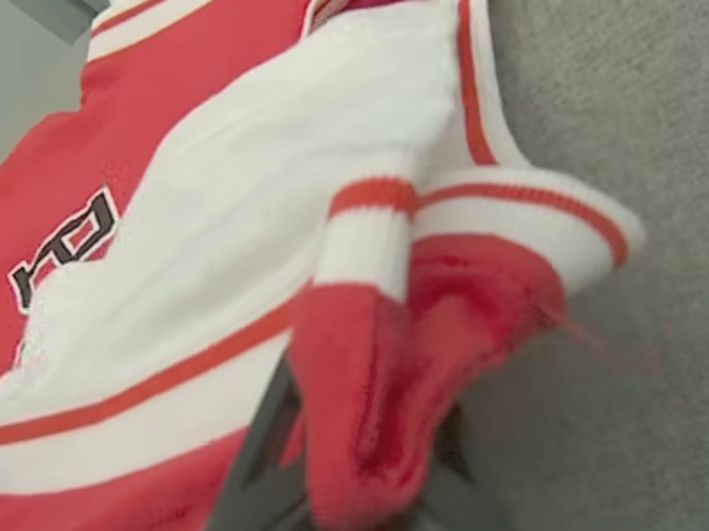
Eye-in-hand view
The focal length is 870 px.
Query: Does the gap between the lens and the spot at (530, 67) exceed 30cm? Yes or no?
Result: no
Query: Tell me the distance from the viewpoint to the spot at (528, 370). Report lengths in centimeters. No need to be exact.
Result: 15
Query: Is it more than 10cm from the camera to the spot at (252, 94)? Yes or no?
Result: yes
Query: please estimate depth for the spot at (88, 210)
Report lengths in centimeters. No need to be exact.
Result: 27
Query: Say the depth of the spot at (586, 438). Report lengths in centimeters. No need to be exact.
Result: 14
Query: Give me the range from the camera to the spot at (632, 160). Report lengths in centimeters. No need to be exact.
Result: 16
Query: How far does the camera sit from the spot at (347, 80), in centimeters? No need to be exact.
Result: 18
